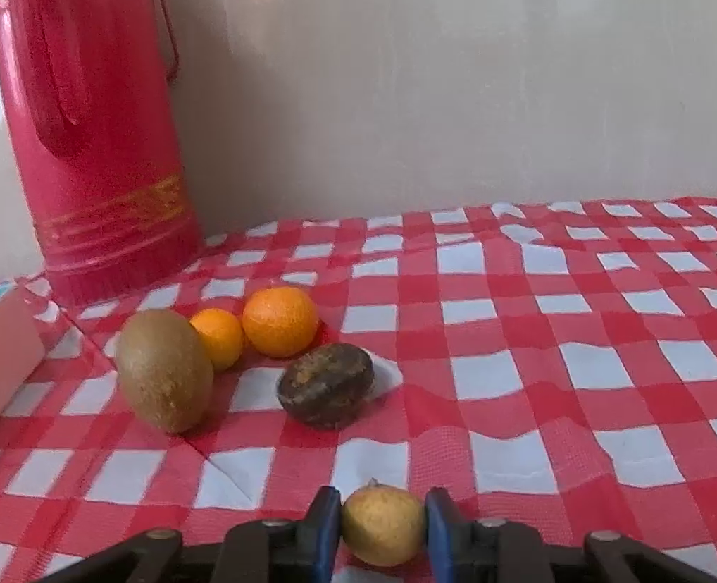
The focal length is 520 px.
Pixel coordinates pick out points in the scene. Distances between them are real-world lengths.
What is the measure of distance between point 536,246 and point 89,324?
32.8 cm

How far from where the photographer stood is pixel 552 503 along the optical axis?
0.514 ft

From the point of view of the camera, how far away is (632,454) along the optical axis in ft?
0.573

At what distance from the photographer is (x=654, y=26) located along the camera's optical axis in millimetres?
404

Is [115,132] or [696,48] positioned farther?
[696,48]

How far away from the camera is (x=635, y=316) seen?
26.8cm

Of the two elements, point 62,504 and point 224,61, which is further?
point 224,61

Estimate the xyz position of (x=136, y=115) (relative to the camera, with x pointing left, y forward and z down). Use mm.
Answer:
(173, 371, -144)

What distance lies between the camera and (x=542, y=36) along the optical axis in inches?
16.81

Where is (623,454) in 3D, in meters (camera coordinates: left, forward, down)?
(-0.102, 0.176, 0.060)

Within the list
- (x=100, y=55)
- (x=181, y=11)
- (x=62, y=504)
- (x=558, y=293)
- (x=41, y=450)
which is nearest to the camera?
(x=62, y=504)

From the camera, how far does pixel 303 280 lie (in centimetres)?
36.4

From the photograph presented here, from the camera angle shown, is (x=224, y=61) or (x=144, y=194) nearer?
(x=144, y=194)

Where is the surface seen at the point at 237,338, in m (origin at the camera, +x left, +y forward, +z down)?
(0.063, 0.266, 0.023)

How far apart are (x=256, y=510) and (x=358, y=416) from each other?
61 mm

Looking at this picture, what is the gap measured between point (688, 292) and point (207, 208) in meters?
0.436

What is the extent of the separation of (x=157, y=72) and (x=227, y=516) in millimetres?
359

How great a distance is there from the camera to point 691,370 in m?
0.216

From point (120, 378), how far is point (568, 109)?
43.9cm

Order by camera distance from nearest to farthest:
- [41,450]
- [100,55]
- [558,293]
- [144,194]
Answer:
[41,450] → [558,293] → [100,55] → [144,194]

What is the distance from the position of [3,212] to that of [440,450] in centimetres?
60.1

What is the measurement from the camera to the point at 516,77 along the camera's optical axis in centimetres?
44.6

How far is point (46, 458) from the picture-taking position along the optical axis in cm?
22.1
